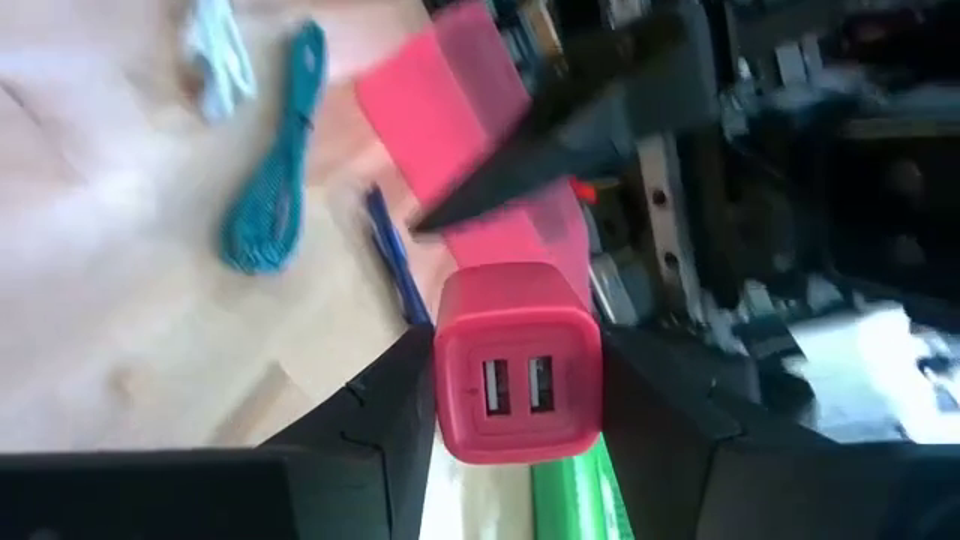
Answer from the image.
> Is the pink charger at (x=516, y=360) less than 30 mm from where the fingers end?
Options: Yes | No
Yes
